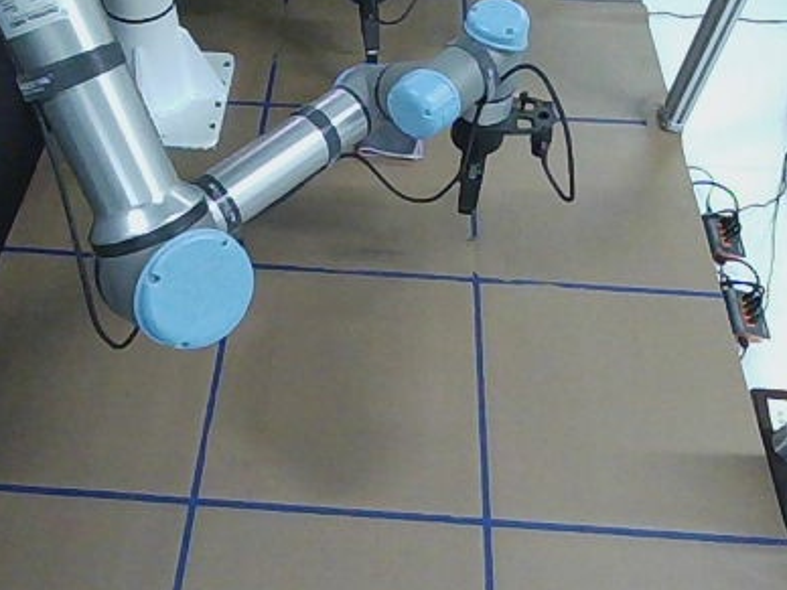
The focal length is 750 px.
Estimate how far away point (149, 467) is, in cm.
105.2
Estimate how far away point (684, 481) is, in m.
1.039
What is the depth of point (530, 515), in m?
1.012
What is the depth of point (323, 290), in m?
1.223
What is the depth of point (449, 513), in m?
1.014
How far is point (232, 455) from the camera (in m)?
1.062
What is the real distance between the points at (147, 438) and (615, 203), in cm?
89.0
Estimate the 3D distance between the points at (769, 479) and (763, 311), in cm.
35.1
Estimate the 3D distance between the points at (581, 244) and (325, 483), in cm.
60.6
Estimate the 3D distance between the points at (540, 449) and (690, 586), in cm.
24.8
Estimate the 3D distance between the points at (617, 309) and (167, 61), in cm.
89.1
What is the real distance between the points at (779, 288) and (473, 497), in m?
0.749
